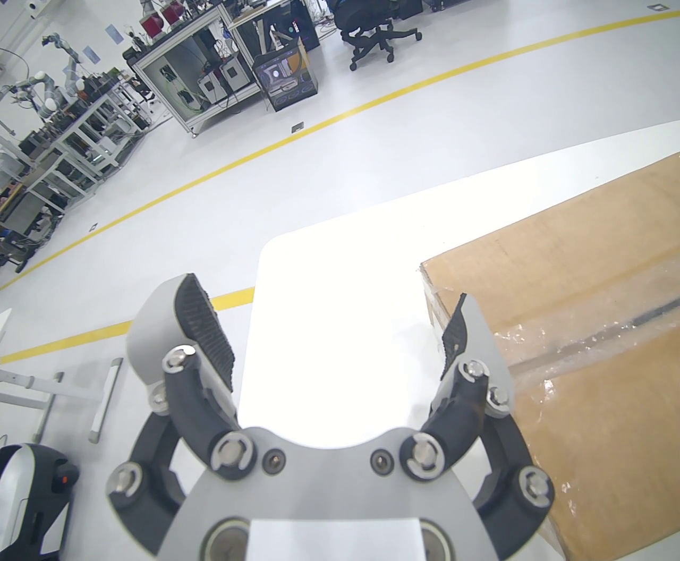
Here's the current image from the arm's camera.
is the point at (575, 337) behind the point at (160, 50) depth-wise
nope
What's the range from the camera to the point at (73, 132), in millimeters? Leave out the unit.
3226
Work out which of the point at (318, 235) and the point at (321, 328) is closer to the camera.
point at (321, 328)
For the log: distance between the point at (318, 235) and the point at (160, 50), in millimeters? Leave out the unit.
3262
Compute the depth of the point at (393, 117) in camera coordinates. I need it in millimeters. Leave out the unit.
1715
Could you tell me how far apart the point at (393, 117) and the point at (73, 132) really are, in millimeters? Leave out the unit.
4432
how far between the point at (575, 337) and the point at (562, 368)
I need it in millimeters. Leave out the unit.
27
